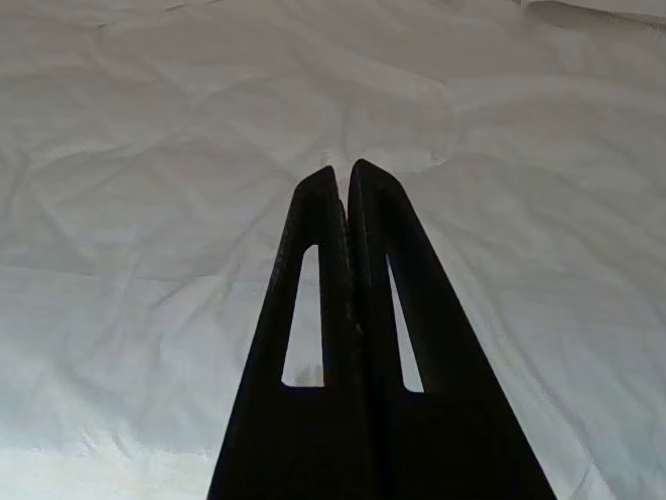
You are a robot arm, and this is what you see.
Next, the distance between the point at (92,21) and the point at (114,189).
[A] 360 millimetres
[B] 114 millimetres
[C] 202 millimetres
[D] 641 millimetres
[A] 360 millimetres
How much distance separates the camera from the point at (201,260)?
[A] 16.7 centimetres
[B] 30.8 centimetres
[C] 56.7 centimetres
[C] 56.7 centimetres
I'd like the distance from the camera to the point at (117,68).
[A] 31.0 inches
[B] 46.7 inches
[A] 31.0 inches
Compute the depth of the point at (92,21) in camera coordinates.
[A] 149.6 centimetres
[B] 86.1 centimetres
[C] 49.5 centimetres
[B] 86.1 centimetres
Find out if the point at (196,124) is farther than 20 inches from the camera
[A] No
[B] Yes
[B] Yes
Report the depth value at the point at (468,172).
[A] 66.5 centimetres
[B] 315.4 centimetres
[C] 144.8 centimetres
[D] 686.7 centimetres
[A] 66.5 centimetres
